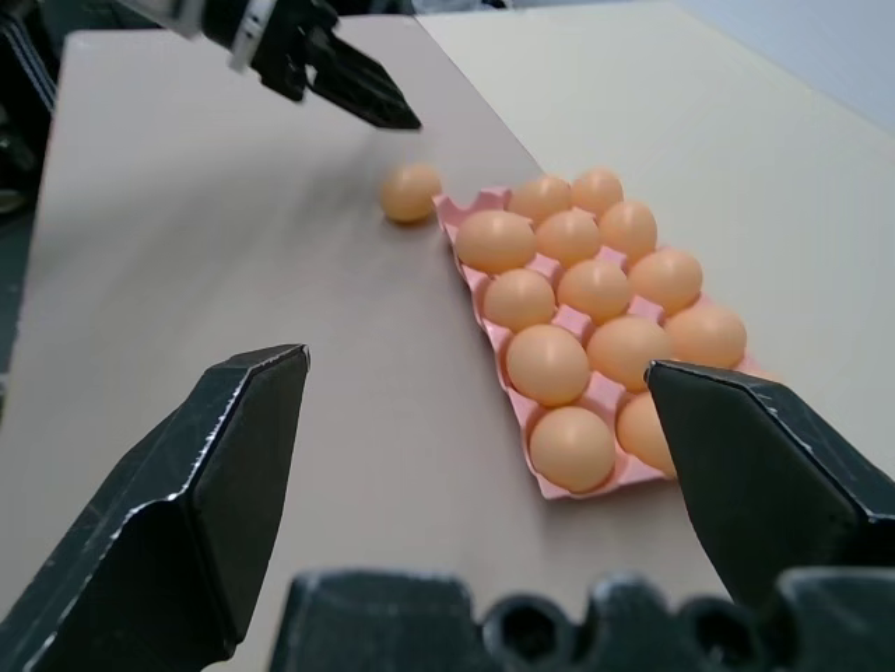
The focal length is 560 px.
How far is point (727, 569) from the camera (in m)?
0.078
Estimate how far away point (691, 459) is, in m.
0.088
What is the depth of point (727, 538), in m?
0.078
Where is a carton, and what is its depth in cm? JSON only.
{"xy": [571, 322], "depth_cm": 29.8}
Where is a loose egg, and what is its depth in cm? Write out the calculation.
Location: (409, 191)
Edge pixels: (411, 165), (411, 224)
Apparent size = 224 - 165 = 59 px
Real size: about 4.0 cm
Distance from the camera = focal length * real size / apparent size = 560 * 4.0 / 59 = 38.0 cm
